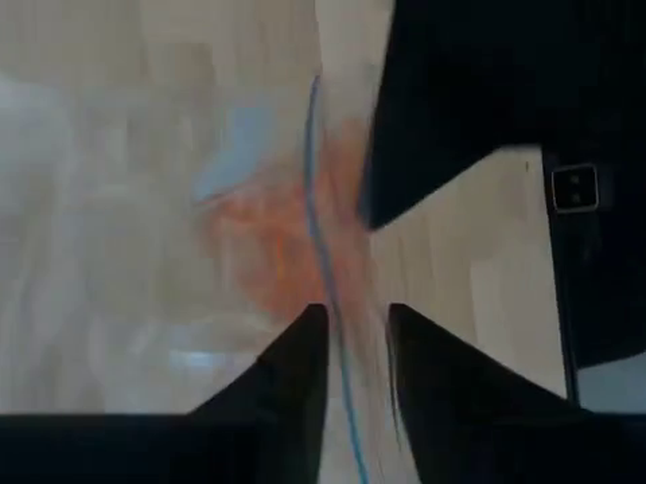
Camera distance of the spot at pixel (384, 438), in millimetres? approximately 351 millimetres
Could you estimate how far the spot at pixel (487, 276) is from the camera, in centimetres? approximately 41.0 centimetres
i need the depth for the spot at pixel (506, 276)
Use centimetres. approximately 42.1 centimetres
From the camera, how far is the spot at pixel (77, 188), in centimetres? approximately 26.3 centimetres
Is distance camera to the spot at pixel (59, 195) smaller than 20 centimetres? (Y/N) N
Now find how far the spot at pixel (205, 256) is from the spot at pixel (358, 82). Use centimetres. approximately 18.7 centimetres
